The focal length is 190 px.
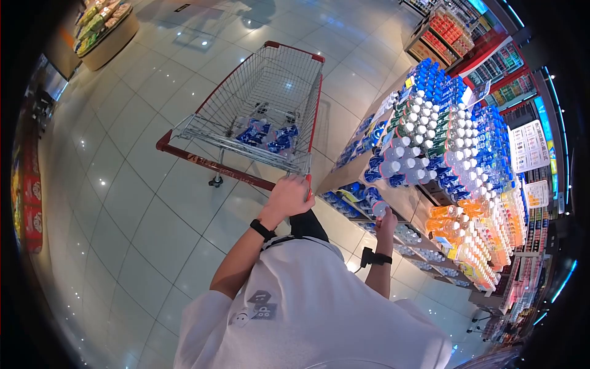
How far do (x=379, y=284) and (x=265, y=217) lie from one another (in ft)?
1.278

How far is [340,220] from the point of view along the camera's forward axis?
1.572 metres

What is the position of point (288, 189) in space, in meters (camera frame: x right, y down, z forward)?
(-0.028, 0.017, 0.501)

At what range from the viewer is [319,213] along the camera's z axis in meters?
1.672

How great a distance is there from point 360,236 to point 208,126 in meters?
1.448

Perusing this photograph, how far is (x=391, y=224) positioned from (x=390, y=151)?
12.60 inches

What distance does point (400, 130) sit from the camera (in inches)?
30.34

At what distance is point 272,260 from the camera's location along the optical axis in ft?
1.322

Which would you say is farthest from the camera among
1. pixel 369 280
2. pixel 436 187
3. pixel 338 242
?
pixel 338 242

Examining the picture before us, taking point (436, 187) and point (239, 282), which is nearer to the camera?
point (239, 282)

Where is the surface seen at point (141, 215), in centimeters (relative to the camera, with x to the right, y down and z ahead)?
(-136.5, 28.4, 120.3)

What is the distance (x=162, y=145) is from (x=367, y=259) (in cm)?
77.6

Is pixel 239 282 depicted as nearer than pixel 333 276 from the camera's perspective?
No

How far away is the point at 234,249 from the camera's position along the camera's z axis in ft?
1.427

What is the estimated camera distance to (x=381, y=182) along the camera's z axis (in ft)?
2.779

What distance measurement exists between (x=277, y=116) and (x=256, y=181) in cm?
74.7

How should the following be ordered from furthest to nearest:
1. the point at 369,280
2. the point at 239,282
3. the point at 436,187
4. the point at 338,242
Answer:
1. the point at 338,242
2. the point at 436,187
3. the point at 369,280
4. the point at 239,282

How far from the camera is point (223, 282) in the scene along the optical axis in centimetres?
37.4

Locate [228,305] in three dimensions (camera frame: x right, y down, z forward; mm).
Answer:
(-140, 243, 301)

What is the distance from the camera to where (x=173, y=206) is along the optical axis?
4.254 feet

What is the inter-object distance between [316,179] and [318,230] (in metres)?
0.819

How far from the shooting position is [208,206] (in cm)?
137.4
